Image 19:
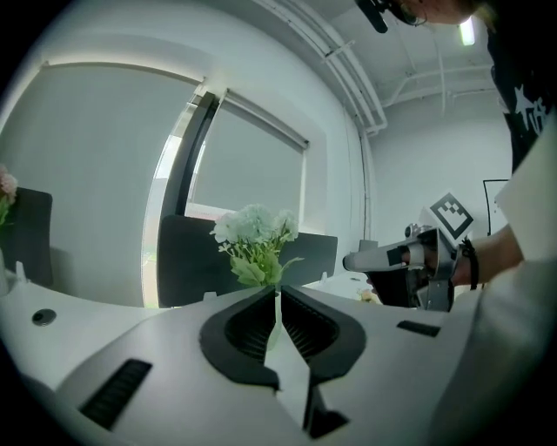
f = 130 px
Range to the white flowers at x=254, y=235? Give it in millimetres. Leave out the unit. 204
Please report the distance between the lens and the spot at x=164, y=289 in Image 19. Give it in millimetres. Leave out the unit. 235
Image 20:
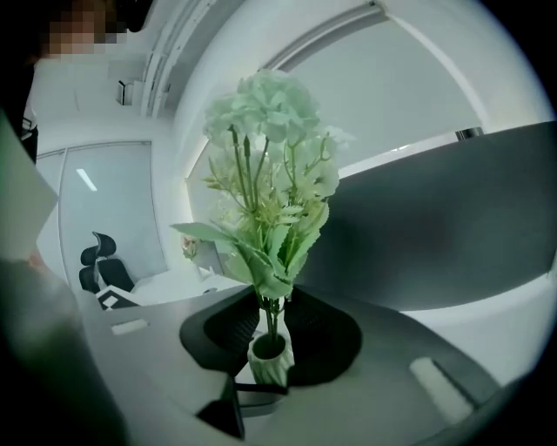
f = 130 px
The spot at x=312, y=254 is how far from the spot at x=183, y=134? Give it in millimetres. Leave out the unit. 1341
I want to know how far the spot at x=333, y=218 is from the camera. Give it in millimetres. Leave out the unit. 200
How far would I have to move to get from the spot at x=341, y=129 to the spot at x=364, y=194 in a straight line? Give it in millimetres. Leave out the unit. 344
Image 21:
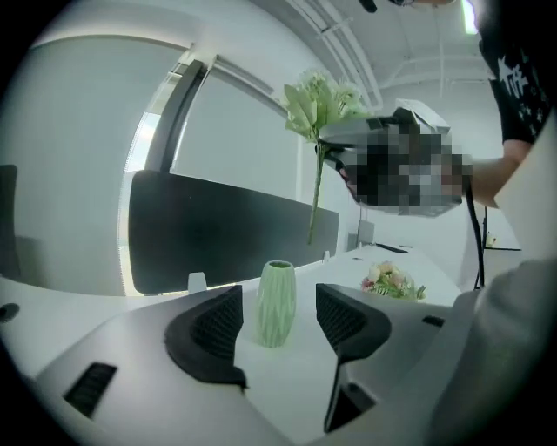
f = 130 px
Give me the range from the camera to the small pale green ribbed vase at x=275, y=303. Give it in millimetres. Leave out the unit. 142
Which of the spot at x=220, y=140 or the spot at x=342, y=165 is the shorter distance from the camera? spot at x=342, y=165
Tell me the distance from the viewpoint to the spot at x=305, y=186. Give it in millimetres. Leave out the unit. 813
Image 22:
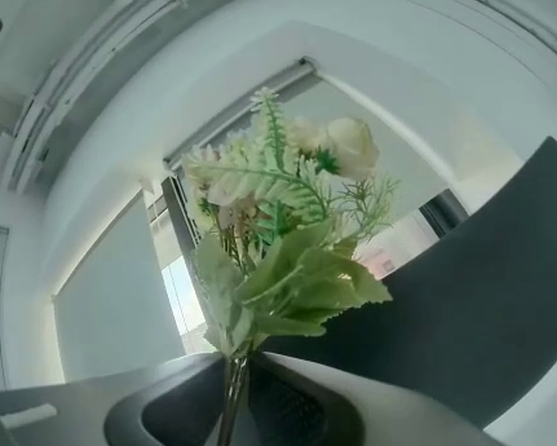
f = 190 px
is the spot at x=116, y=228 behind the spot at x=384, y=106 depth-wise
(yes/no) yes
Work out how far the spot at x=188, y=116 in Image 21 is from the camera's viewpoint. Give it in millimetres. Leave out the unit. 376
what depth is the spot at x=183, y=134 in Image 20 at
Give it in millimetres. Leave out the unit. 866
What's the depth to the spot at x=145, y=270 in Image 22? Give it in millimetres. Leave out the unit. 548
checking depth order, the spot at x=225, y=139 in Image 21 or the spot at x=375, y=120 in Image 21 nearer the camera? spot at x=375, y=120 in Image 21
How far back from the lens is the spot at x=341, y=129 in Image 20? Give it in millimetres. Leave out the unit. 360
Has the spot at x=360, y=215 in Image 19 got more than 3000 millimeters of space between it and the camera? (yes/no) no
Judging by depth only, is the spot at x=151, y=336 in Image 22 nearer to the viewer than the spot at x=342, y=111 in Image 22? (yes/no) yes
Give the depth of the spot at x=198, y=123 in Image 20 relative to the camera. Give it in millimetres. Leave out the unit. 702
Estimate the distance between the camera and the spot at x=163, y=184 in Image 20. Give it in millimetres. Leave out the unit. 1200
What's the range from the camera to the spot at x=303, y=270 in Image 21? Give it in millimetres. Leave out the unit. 486
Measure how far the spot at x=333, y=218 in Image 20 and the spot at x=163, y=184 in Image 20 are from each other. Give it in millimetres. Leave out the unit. 1762
